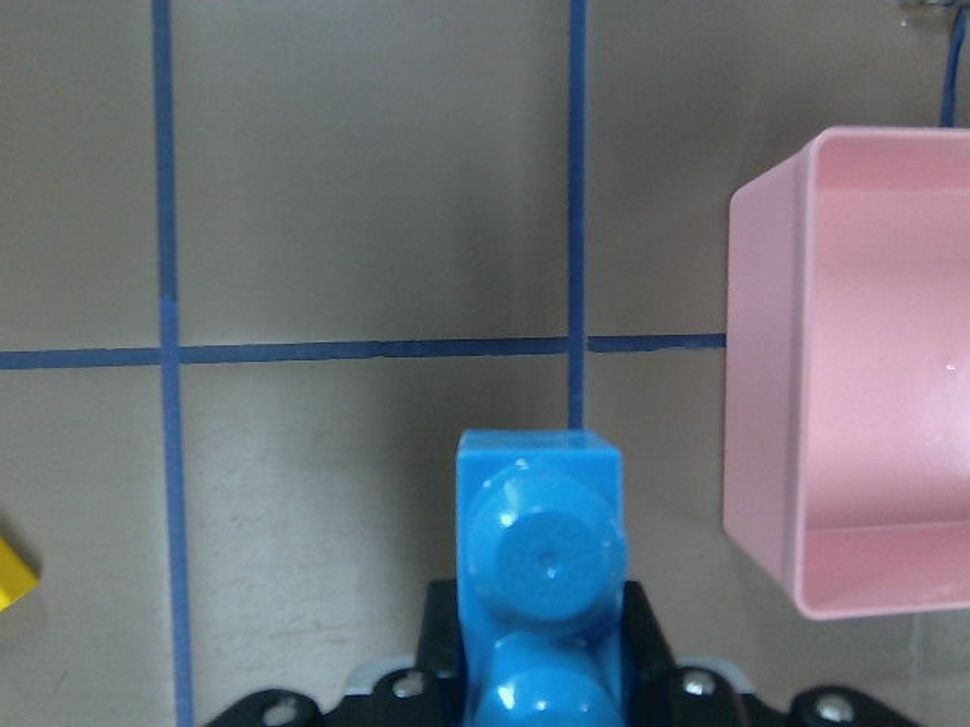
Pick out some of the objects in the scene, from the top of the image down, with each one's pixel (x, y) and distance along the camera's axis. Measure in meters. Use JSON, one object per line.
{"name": "pink plastic bin", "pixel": [847, 453], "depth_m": 0.454}
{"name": "yellow block", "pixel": [17, 579], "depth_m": 0.384}

